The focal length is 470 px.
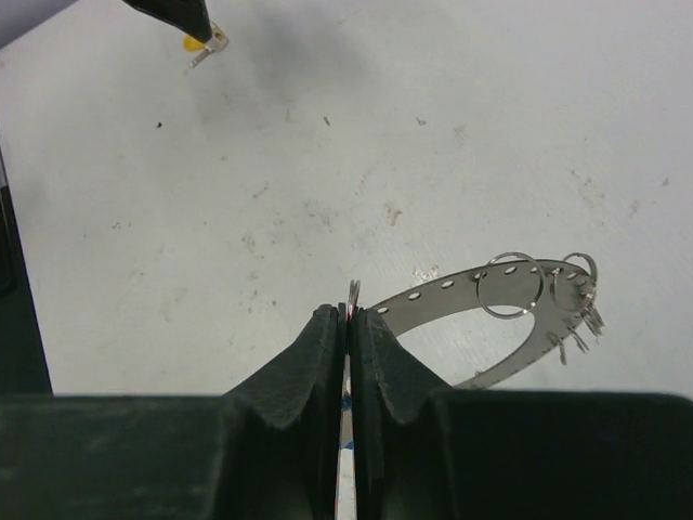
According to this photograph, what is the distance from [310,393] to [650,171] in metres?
0.390

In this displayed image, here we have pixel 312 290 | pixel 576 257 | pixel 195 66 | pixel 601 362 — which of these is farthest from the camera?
pixel 195 66

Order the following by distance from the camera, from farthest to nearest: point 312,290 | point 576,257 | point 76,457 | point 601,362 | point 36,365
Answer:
point 36,365, point 312,290, point 576,257, point 601,362, point 76,457

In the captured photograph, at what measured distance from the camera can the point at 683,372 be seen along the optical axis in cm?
31.4

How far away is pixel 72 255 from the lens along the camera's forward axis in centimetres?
48.1

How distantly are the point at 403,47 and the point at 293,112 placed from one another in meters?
0.127

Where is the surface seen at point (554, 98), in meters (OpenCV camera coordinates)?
(0.184, -0.142, 0.407)

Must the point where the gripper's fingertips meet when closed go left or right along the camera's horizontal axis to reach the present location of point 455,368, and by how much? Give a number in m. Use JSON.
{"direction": "right", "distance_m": 0.082}

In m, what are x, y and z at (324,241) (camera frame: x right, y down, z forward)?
(-0.019, -0.017, 0.415)

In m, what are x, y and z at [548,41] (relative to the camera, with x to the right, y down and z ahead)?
(0.187, -0.202, 0.427)

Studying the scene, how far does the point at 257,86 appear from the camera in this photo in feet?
1.628

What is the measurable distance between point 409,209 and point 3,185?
47.0 centimetres

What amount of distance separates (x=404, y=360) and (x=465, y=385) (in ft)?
0.878

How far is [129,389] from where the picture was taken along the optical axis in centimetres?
41.4

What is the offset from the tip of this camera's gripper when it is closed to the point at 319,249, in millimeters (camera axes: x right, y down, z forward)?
(-23, -27, 264)

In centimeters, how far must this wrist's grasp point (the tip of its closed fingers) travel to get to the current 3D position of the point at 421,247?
25.1

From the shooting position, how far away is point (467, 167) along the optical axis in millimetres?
405

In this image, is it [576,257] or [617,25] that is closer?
[576,257]

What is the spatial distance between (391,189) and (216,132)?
202mm

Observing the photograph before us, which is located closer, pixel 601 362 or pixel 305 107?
pixel 601 362

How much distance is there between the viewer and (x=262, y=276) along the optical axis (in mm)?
419

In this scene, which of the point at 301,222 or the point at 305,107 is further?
the point at 305,107

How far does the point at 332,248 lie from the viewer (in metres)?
0.411

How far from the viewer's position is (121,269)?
1.509ft

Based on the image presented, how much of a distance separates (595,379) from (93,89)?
60.2cm

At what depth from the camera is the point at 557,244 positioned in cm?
36.4

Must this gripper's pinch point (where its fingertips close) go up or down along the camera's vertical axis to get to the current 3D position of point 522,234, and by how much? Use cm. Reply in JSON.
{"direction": "up", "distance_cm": 3.8}
